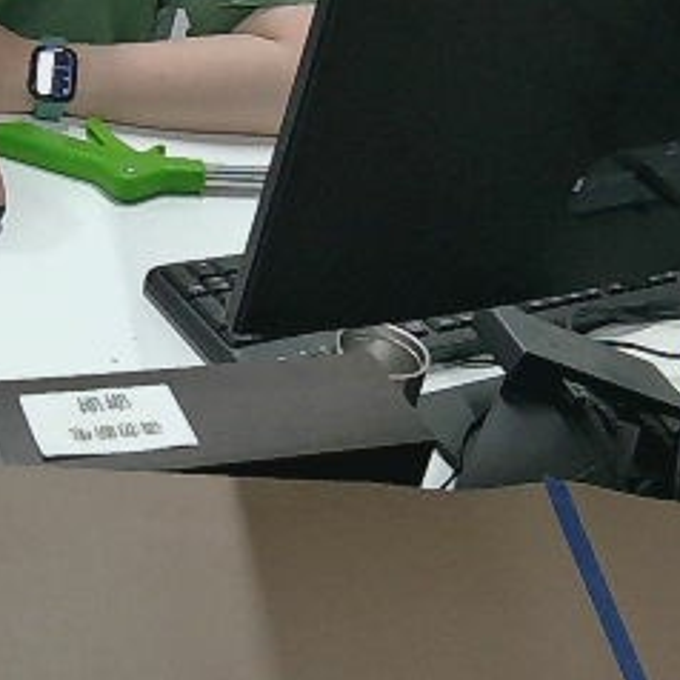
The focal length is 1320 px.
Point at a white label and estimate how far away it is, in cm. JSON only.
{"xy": [81, 418], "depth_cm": 65.0}
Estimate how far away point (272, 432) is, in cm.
66.7
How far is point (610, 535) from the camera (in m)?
0.586
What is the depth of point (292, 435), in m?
0.668
